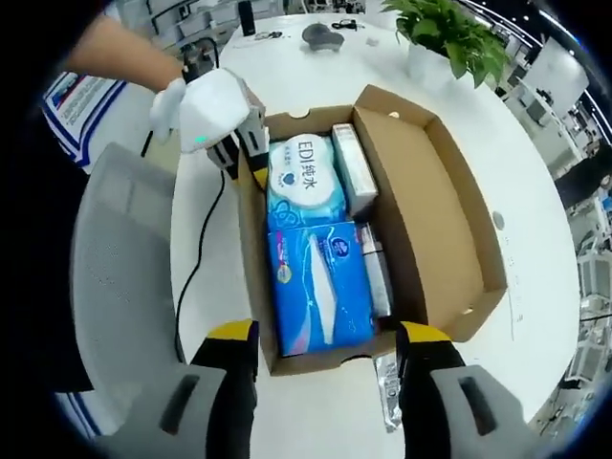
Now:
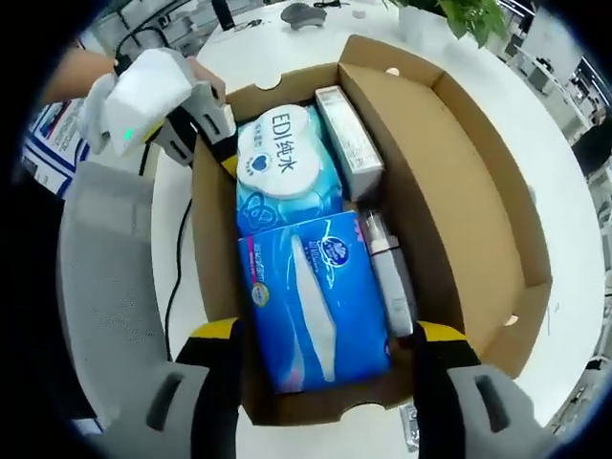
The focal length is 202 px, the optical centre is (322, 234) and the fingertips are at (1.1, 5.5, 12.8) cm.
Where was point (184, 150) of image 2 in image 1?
[224, 156]
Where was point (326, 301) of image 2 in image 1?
[332, 282]
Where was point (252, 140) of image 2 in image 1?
[283, 159]
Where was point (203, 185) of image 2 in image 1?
[243, 187]
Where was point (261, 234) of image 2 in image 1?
[286, 231]
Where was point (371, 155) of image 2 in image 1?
[369, 183]
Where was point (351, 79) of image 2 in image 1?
[361, 121]
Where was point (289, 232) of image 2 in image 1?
[308, 232]
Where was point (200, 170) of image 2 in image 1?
[241, 176]
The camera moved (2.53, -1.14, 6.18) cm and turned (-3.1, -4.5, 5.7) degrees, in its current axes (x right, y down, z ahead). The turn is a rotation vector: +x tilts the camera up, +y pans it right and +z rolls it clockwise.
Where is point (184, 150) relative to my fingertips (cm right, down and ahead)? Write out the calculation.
In image 1: (224, 156)
Lens distortion: too large to triangulate
Depth by eye: about 15.3 cm
Right of the camera: about -13.7 cm
Down from the camera: about -8.3 cm
From the fingertips = (right, down, depth) - fingertips = (-13.7, -8.3, 15.3) - (1.1, 5.5, 12.8) = (-14.8, -13.8, 2.5) cm
Is that point where the fingertips would close? no
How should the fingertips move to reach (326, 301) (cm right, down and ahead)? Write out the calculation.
In image 1: (332, 282)
Lens distortion: small
With the camera's turn undone = (332, 282) rotated by (3.1, 4.5, -5.7) degrees = (352, 269)
Disparity in y = 269 - 301 = -32 px
Pixels from centre = 269 - 234 = 35 px
Depth = (focal length * move down - pixels from centre * move ahead) / disparity = (202 * (-1.14) - 35 * 6.18) / (-32) = (-230.28 - 216.3) / (-32) = -446.58 / (-32) = 14.0 cm
Right of the camera: about 0.3 cm
Down from the camera: about 4.8 cm
From the fingertips = (right, down, depth) - fingertips = (0.3, 4.8, 14.0) - (1.1, 5.5, 12.8) = (-0.8, -0.7, 1.2) cm
Is that point where the fingertips would close? maybe
